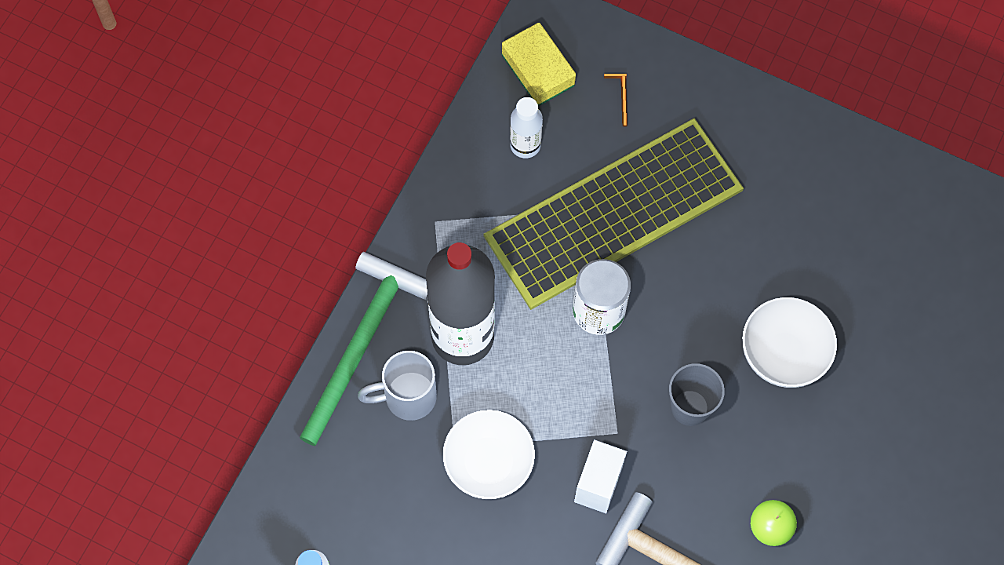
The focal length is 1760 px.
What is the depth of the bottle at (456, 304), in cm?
226.7
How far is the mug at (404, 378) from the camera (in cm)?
239.2
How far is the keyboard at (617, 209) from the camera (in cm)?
258.9
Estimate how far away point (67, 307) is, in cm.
332.9
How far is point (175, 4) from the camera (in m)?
3.56
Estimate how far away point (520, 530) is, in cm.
236.1
